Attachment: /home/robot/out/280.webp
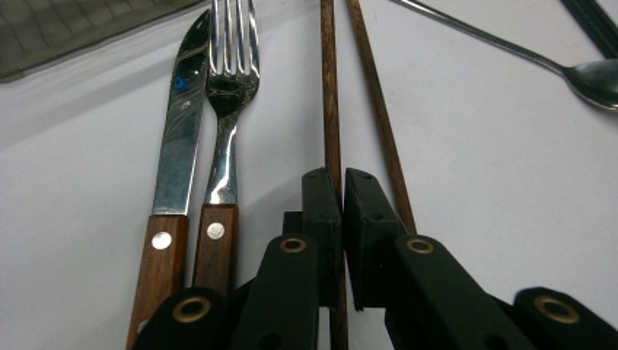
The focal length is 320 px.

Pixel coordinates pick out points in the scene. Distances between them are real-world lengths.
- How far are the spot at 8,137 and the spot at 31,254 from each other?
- 2.1 inches.
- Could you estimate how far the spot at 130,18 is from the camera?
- 5.8 inches.
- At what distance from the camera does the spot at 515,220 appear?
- 5.1 inches.
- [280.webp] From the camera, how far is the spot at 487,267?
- 4.8 inches.
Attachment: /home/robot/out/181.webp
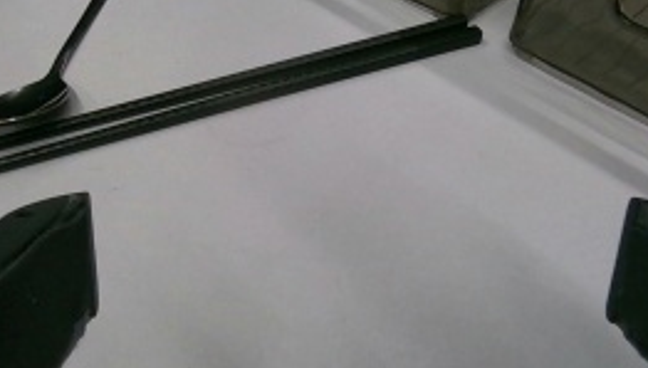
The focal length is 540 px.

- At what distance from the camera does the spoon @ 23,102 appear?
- 7.8 inches.
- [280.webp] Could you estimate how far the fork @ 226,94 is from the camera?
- 5.5 inches.
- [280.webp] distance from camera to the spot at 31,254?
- 4.4 inches.
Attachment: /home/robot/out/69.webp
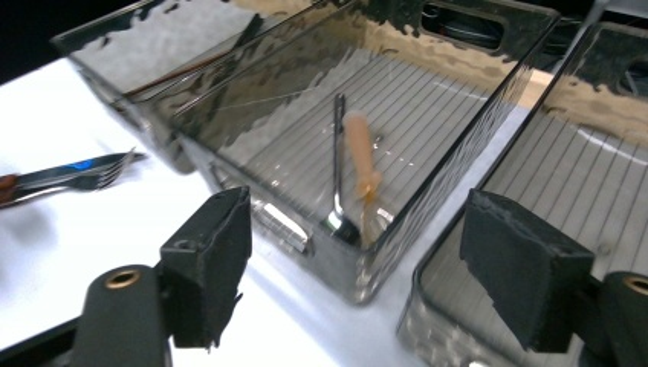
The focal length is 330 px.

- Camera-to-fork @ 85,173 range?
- 11.3 inches.
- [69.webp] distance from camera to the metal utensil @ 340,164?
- 10.7 inches.
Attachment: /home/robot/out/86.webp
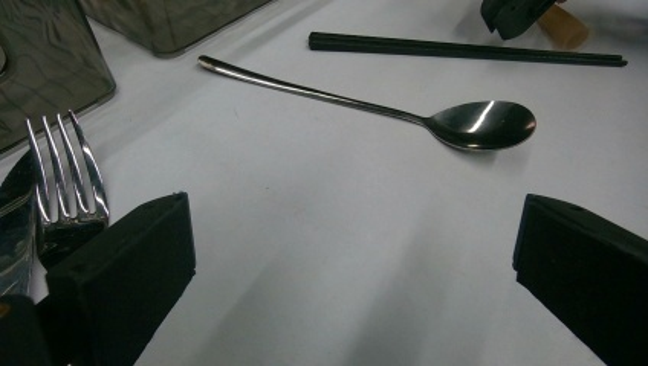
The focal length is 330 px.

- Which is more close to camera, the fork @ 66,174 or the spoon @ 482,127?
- The fork.
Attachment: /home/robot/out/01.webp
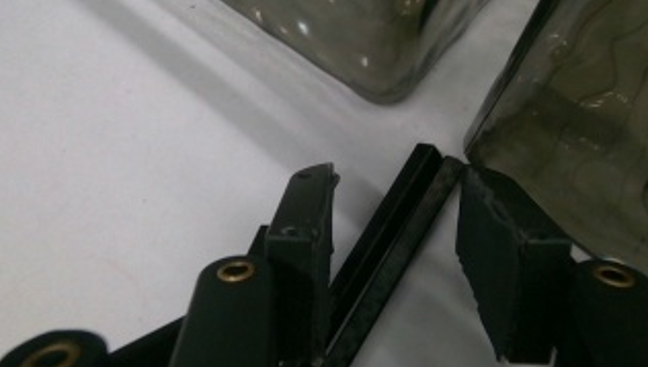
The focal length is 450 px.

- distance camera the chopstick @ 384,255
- 4.4 inches.
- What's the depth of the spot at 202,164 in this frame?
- 4.8 inches.
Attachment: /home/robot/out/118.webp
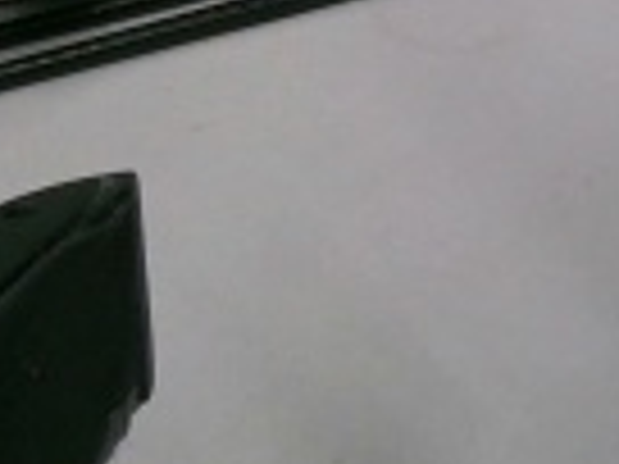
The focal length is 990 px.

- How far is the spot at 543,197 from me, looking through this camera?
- 6.5 inches.
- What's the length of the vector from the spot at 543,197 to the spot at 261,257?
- 1.9 inches.
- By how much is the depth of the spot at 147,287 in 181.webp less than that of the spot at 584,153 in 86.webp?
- 1.2 inches.
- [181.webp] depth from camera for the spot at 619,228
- 6.7 inches.
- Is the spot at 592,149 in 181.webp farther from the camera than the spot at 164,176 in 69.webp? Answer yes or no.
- No.
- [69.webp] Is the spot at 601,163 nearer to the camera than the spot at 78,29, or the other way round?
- The spot at 601,163.
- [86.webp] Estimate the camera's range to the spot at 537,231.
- 3.1 inches.
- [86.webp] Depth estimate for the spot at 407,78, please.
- 8.2 inches.
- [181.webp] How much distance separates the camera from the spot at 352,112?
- 8.0 inches.
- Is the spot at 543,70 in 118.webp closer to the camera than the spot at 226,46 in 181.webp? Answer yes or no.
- Yes.
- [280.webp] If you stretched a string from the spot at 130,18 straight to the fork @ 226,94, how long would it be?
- 2.4 inches.
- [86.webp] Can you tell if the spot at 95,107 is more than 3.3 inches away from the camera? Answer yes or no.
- Yes.
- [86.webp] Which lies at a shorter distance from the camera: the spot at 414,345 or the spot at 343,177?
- The spot at 414,345.
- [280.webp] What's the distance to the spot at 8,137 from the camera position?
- 5.0 inches.
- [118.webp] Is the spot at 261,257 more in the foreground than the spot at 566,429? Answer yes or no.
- No.
